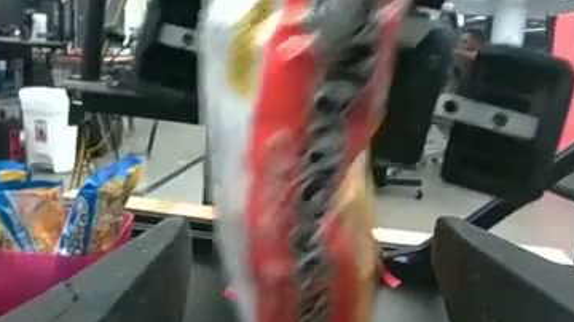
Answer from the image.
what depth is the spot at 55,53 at ~420.2cm
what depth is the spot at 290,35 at ~9.2cm
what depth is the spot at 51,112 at ~370.1cm
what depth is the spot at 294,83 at ~9.4cm
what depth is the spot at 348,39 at ~9.3cm
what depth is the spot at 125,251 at ~8.6cm
